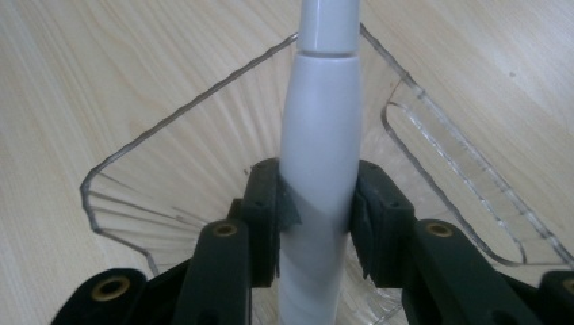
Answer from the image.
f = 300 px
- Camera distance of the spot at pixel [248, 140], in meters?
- 0.198 meters
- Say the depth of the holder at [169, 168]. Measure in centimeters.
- 19.4 centimeters
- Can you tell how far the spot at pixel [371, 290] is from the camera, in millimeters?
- 167 millimeters
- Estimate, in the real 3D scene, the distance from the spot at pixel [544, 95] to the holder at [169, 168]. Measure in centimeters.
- 25.9 centimeters
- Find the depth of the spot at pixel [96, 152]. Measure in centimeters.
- 19.9 centimeters
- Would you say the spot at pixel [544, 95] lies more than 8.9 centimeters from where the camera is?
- yes
